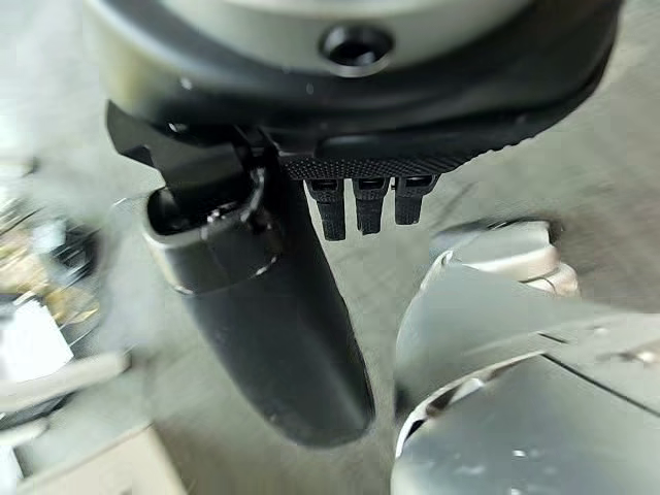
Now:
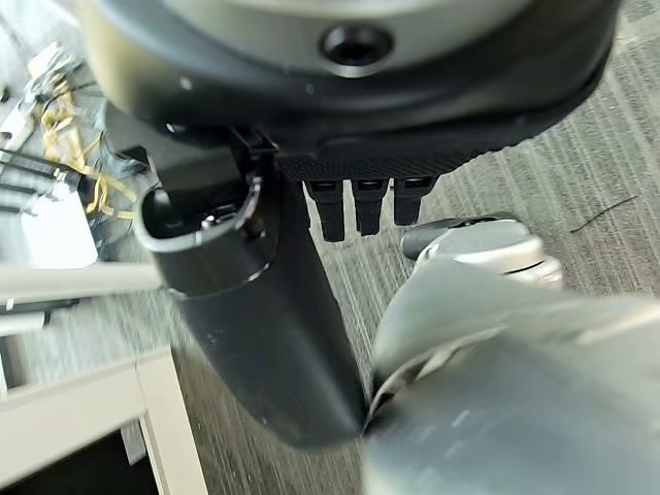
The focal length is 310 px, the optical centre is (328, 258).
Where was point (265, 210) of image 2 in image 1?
on the gripper
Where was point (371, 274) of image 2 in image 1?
hidden
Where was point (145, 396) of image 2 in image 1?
[130, 475]
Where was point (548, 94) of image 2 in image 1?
on the gripper
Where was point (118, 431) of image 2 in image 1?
out of view
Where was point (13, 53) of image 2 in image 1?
out of view
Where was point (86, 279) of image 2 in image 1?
[49, 383]
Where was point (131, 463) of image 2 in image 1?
out of view
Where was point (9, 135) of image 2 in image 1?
out of view
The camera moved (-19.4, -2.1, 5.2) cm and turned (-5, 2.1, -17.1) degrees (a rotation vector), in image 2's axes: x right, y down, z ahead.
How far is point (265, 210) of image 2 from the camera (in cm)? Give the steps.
Match in image 1: it moves with the camera, so can't triangulate
Depth ≈ 6.2 cm
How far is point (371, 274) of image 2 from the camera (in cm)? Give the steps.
Match in image 1: hidden, so can't triangulate
Depth ≈ 63.4 cm
